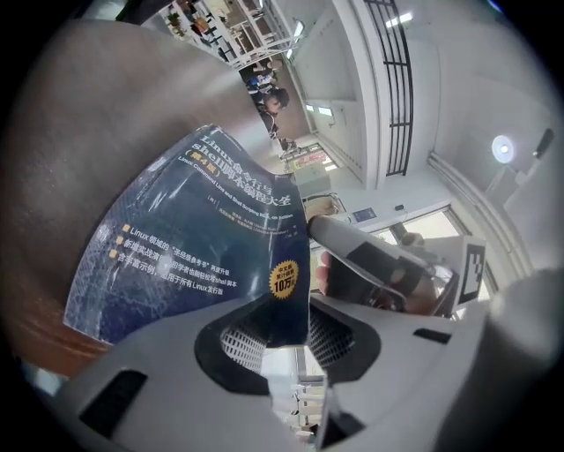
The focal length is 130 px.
In this picture, how far from the camera is pixel x=398, y=203 (m)? Answer: 2.43
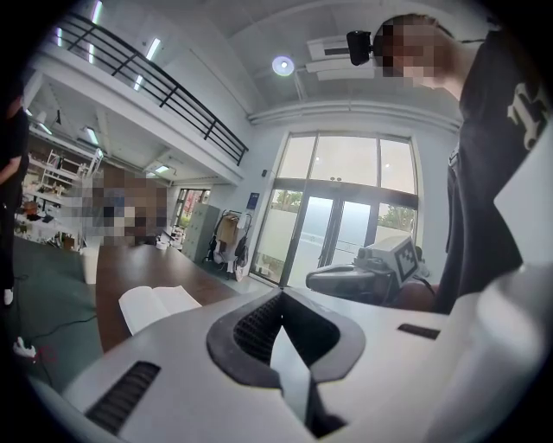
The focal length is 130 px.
In this picture, how far from the camera is pixel x=213, y=179 (m)? Answer: 4.13
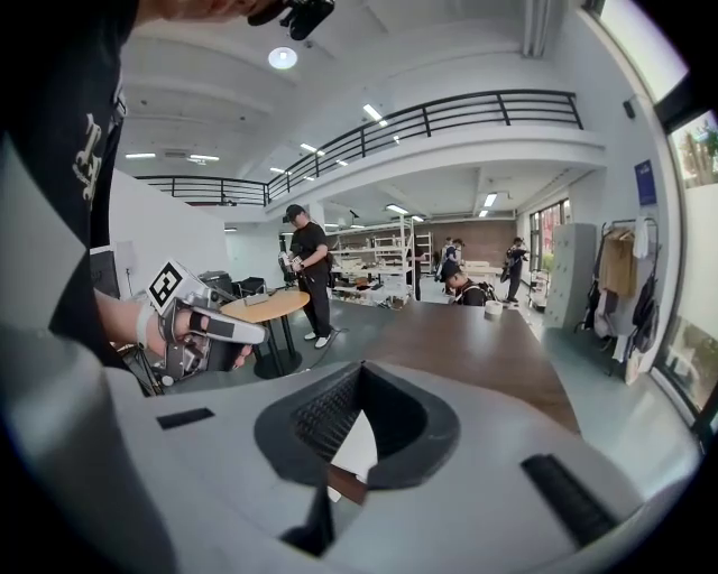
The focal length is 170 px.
In this picture, how far from the camera is pixel x=257, y=243 (m)? Answer: 5.69
